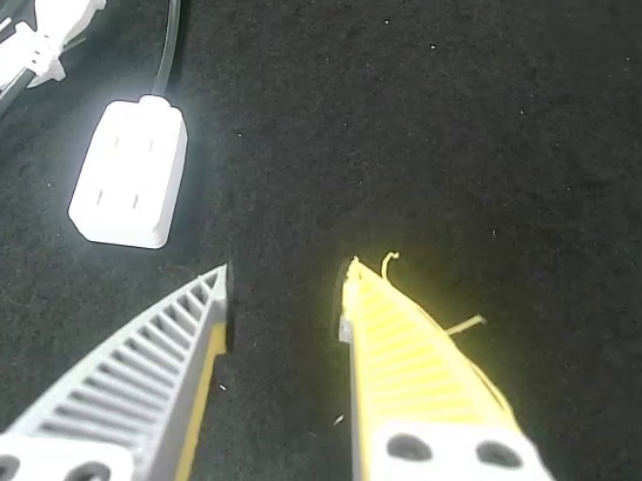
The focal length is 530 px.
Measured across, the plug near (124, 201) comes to 3.2 centimeters.
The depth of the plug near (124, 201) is 17.3 centimeters.
